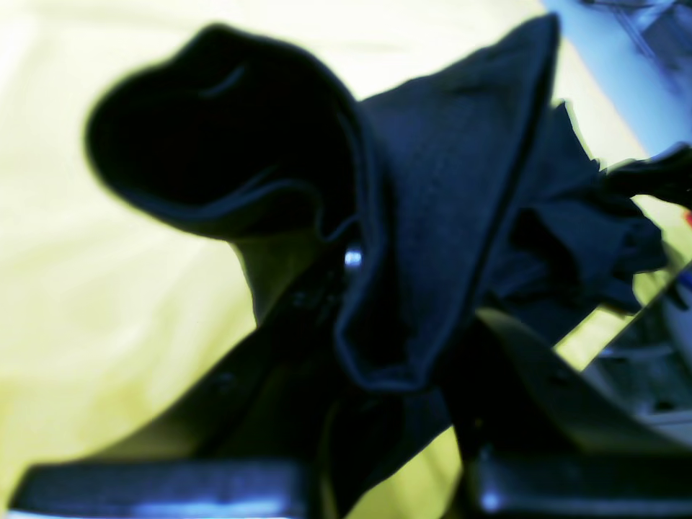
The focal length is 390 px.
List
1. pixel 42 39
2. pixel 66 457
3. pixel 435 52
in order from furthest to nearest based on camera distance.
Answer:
pixel 435 52 > pixel 42 39 > pixel 66 457

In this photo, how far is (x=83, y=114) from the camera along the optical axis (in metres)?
0.25

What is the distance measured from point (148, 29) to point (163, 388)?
0.25 meters

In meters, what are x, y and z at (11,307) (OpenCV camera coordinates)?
(-0.158, 0.023, 0.204)

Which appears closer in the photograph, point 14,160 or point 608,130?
point 14,160

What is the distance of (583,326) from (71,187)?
0.40 m

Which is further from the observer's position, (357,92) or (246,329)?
(357,92)

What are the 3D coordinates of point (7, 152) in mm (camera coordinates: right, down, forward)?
(-180, -58, 230)

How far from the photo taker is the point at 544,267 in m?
0.34

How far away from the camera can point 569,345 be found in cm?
31.8

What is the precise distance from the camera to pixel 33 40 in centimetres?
26.0

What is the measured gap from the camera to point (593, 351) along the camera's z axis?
328 mm

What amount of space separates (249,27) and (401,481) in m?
0.36

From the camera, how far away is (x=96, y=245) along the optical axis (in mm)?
228

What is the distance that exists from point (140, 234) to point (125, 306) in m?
0.04

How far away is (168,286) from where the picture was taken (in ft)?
0.76

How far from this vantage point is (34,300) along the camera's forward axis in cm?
20.8

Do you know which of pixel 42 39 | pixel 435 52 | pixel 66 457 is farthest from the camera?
pixel 435 52

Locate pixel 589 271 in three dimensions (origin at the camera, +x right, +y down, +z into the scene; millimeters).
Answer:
(225, 11, 338)

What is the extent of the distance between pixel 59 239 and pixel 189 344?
0.283ft

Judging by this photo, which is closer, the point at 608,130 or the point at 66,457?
the point at 66,457

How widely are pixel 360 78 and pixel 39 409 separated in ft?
1.06

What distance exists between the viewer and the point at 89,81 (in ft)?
0.86
